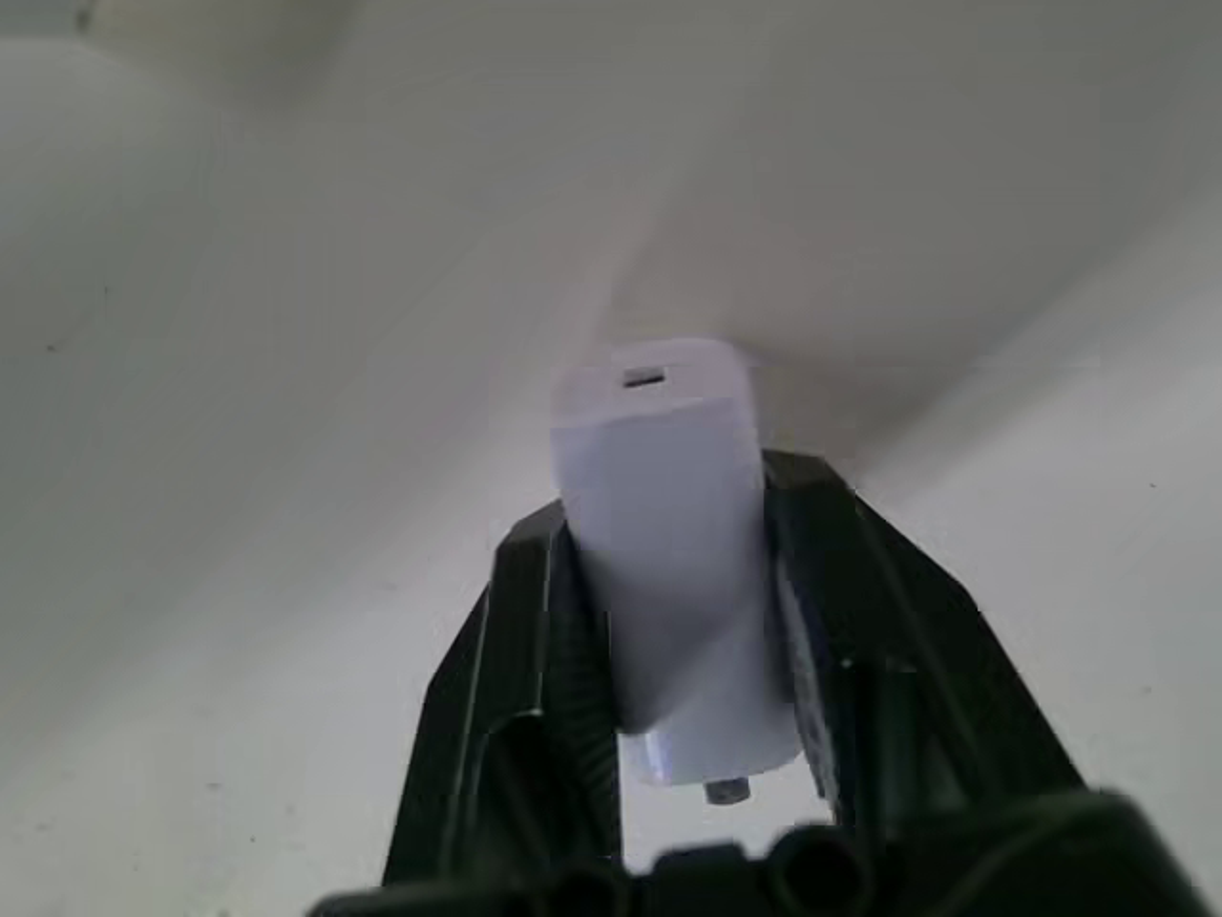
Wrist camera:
If you measured the white charger at 673,526 with a tape, what would you get along its longest side?
A. 0.051 m
B. 0.109 m
C. 0.075 m
A
Quick check: width of the white charger at 673,526?
A. 0.083 m
B. 0.040 m
C. 0.175 m
D. 0.019 m
D
Give me the range from the camera to the white charger at 673,526.
A. 0.038 m
B. 0.078 m
C. 0.163 m
B
